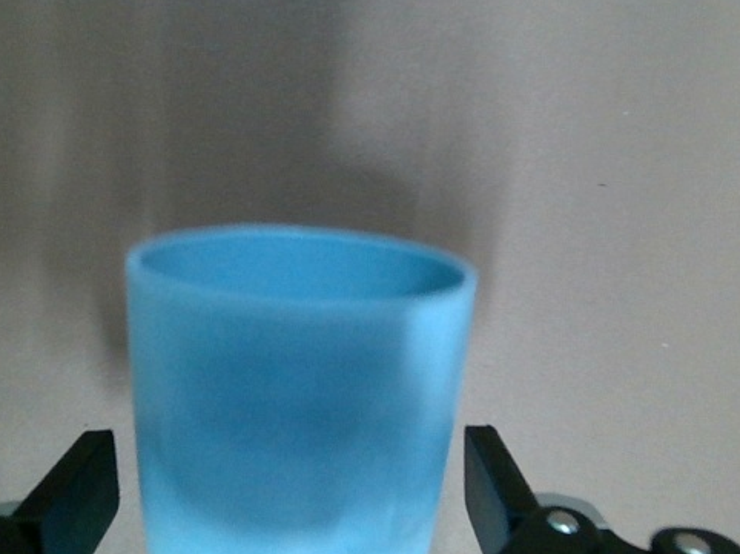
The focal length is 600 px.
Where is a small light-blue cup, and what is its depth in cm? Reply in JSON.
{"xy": [298, 353], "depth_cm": 11.6}
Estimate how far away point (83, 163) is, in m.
0.167
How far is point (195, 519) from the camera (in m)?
0.124
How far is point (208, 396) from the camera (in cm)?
11.9
